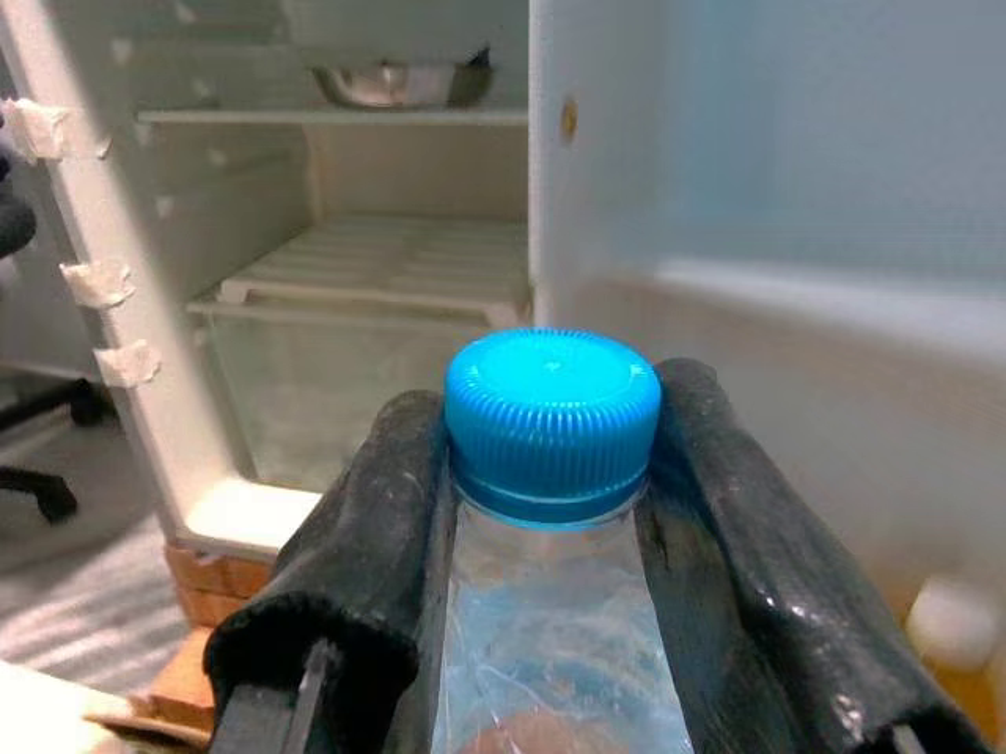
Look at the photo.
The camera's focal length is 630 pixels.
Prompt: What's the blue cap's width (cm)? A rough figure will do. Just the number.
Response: 3

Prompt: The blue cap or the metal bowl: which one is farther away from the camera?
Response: metal bowl

